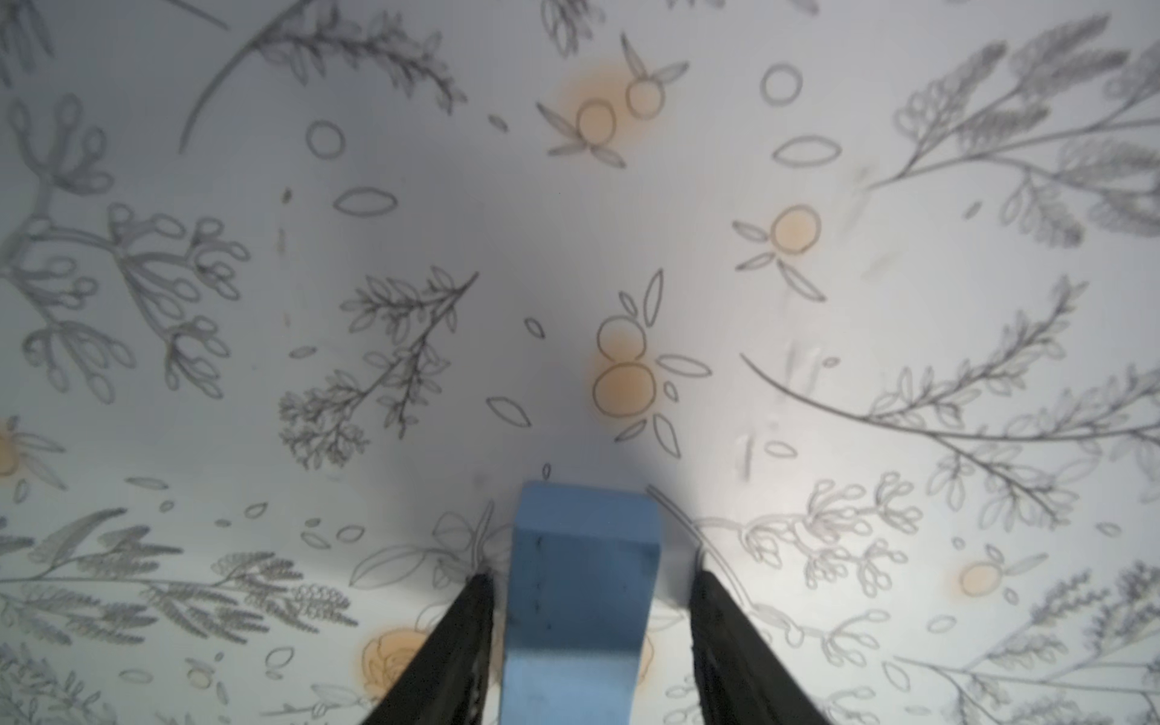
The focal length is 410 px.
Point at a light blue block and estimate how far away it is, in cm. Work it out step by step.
Position in the image: (586, 539)
Edges: (507, 602), (648, 614)
Span in the image = √((648 − 507)² + (614 − 602)²) = 142 px
Actual span ≈ 2.8 cm
Depth = focal length × actual span ÷ span in the image = 410 × 2.8 ÷ 142 = 8.1 cm
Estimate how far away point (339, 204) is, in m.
0.07
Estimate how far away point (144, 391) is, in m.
0.09
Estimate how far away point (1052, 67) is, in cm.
6.7
